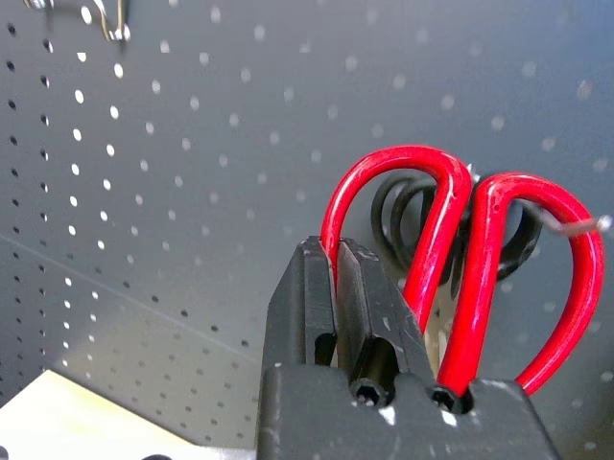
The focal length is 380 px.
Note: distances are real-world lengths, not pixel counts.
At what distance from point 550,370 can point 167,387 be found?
294mm

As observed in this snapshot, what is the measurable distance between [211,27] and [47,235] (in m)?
0.21

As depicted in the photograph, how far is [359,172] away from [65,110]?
20.1 cm

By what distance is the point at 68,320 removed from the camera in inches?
12.66

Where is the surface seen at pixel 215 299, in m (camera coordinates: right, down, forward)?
(-0.059, 0.044, 0.259)

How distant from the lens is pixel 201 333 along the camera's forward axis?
0.28 metres

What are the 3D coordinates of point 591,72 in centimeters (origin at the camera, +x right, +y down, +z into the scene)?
(11.4, -6.4, 14.4)

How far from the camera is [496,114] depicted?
0.526 feet

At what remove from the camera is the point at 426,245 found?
0.12 metres

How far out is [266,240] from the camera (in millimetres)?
225

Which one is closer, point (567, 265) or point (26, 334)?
point (567, 265)

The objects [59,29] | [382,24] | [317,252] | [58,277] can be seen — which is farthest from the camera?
[58,277]

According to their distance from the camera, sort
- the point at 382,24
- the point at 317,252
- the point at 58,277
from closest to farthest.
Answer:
the point at 317,252 < the point at 382,24 < the point at 58,277

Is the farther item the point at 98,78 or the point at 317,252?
the point at 98,78

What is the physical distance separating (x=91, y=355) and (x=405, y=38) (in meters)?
0.35

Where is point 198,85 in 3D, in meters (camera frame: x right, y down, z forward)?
(-0.054, -0.079, 0.196)

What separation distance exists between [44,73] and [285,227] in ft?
0.56

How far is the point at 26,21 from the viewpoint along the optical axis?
209 mm

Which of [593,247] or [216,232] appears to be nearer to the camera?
[593,247]

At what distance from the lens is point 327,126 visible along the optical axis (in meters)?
0.18

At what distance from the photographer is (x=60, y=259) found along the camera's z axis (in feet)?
0.95

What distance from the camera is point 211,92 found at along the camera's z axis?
0.20 m

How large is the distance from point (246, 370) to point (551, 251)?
0.21 metres
